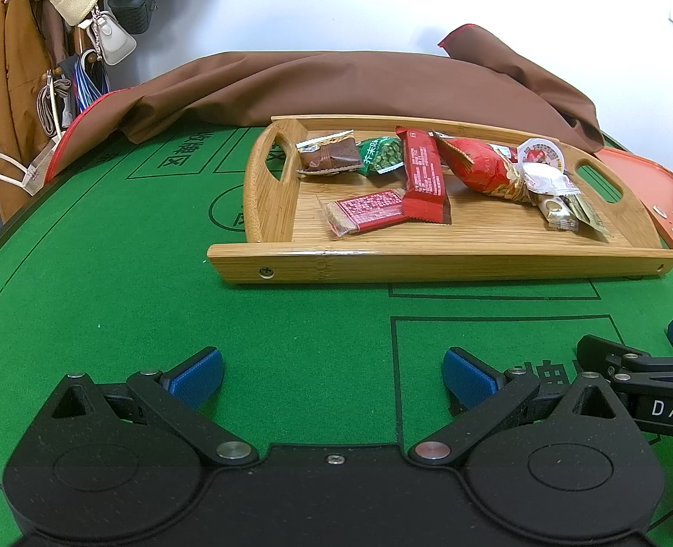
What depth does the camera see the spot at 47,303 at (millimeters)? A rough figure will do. 178 mm
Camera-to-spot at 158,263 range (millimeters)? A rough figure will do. 210 mm
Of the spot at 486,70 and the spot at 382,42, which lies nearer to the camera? the spot at 486,70
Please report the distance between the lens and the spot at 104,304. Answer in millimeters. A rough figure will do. 181 mm
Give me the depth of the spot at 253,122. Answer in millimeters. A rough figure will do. 405 mm
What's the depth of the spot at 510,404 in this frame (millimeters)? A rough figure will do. 71 mm
